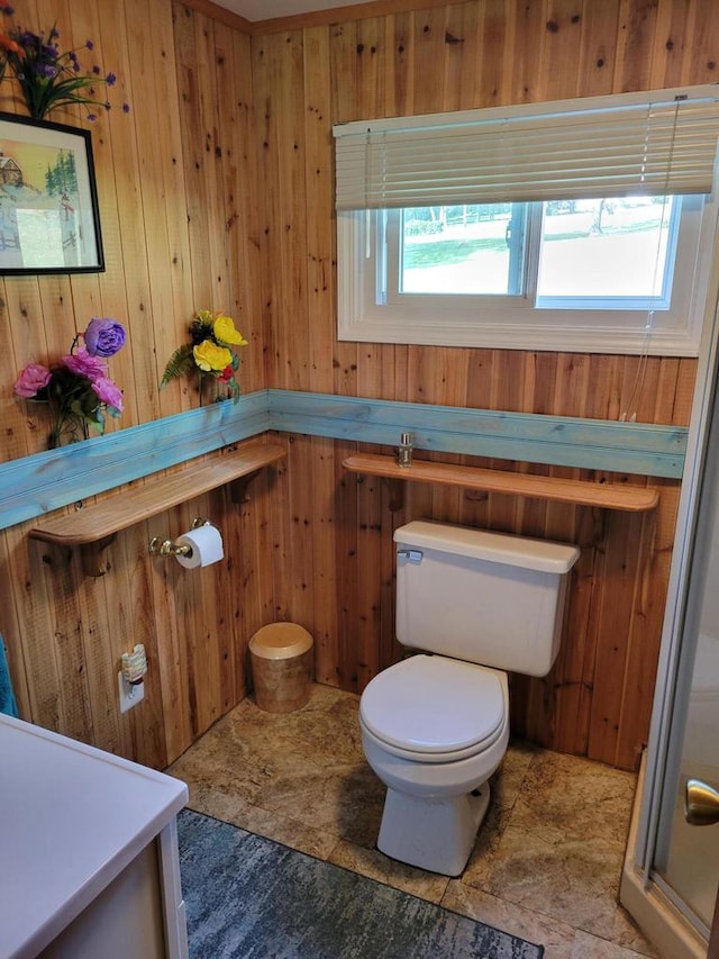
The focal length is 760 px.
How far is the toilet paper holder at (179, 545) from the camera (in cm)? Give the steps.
Endpoints: (151, 553), (214, 526)
True size ≈ 20.7 cm
Apparent size = √((214 - 151)² + (553 - 526)²) = 69 px
Depth = focal length · true size / apparent size = 760 · 20.7 / 69 = 228.0 cm
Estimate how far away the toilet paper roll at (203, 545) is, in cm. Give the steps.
Endpoints: (175, 556), (224, 556)
True size ≈ 14.5 cm
Apparent size = 224 - 175 = 49 px
Depth = focal length · true size / apparent size = 760 · 14.5 / 49 = 224.9 cm
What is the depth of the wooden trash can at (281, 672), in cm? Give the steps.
Endpoints: (281, 622), (281, 713)
True size ≈ 32.7 cm
Apparent size = 713 - 622 = 91 px
Depth = focal length · true size / apparent size = 760 · 32.7 / 91 = 273.1 cm
